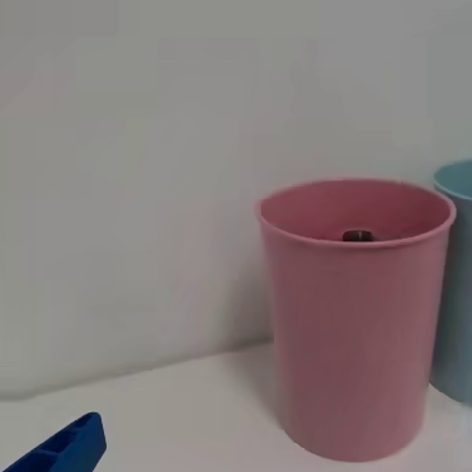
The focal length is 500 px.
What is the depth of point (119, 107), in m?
0.468
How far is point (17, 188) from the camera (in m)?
0.473
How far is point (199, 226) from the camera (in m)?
0.548
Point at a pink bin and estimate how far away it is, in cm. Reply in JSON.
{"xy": [353, 344], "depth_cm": 40.3}
